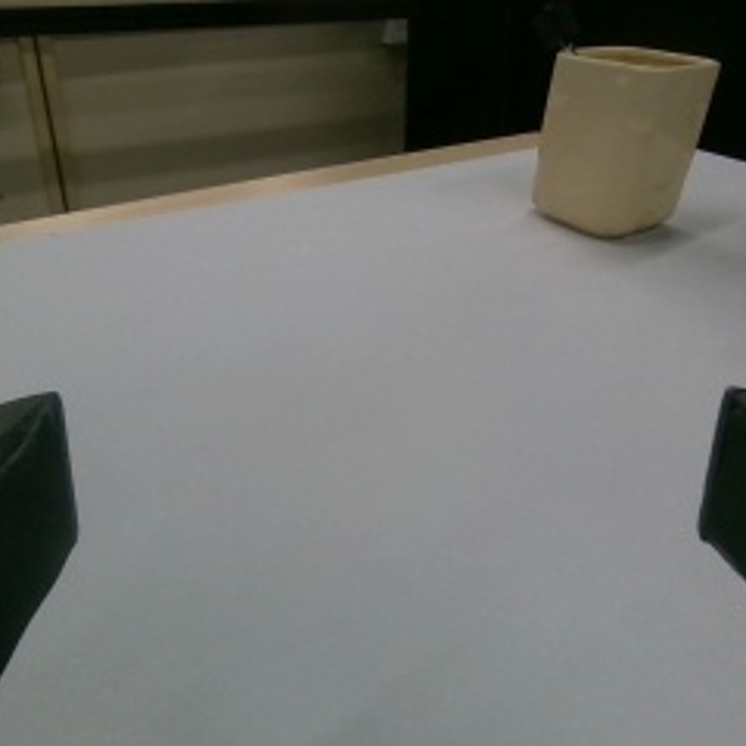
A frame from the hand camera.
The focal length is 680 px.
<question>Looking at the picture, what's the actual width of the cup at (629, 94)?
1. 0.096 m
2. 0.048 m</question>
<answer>1. 0.096 m</answer>
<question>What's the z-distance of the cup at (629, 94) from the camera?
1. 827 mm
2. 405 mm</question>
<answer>2. 405 mm</answer>
